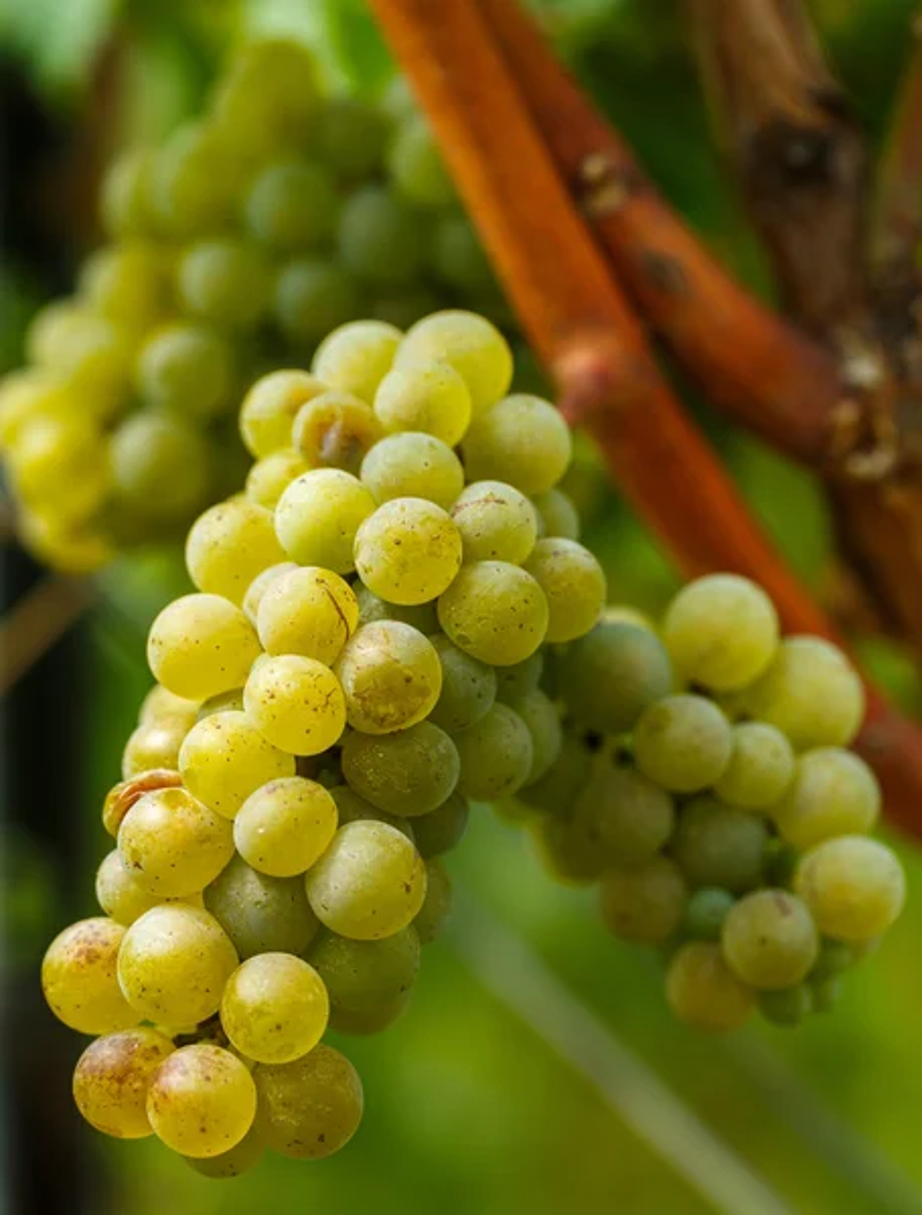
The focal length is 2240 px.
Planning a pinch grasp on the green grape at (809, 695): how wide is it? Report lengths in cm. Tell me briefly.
1.4 centimeters or so.
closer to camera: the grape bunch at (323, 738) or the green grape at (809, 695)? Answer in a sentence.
The grape bunch is nearer.
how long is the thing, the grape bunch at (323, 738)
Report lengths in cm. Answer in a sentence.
It comes to about 11.1 centimeters.
